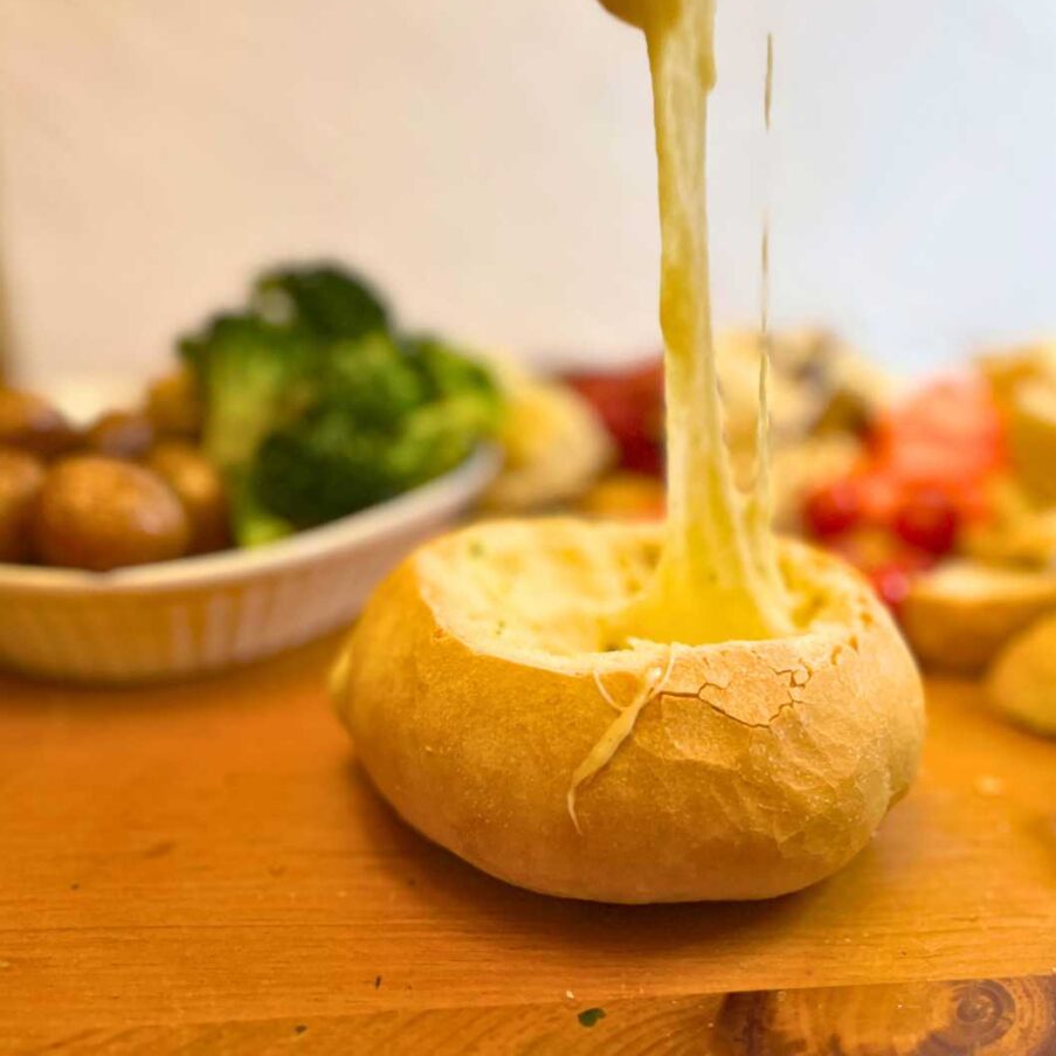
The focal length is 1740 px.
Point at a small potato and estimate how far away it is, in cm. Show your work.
Position in the image: (107, 516)
Opposite edges: (35, 510), (190, 525)
Span in the image = sqrt((190 - 35)^2 + (525 - 510)^2) = 156 px
Physical span: about 5.0 cm
Depth = focal length * physical span / span in the image = 1740 * 5.0 / 156 = 55.8 cm
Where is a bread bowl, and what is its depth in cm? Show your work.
Position in the image: (626, 720)
Opposite edges: (338, 673), (912, 768)
Span in the image = sqrt((912 - 338)^2 + (768 - 673)^2) = 582 px
Physical span: about 15.6 cm
Depth = focal length * physical span / span in the image = 1740 * 15.6 / 582 = 46.6 cm
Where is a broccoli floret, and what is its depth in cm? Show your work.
Position in the image: (360, 459)
Opposite edges: (255, 488), (490, 422)
Span in the image = sqrt((490 - 255)^2 + (488 - 422)^2) = 244 px
Physical span: about 8.7 cm
Depth = focal length * physical span / span in the image = 1740 * 8.7 / 244 = 62.0 cm
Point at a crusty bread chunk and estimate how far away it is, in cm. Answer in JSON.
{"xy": [977, 611], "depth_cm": 60.0}
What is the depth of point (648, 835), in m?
0.453
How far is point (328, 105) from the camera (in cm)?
77.5
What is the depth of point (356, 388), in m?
0.636
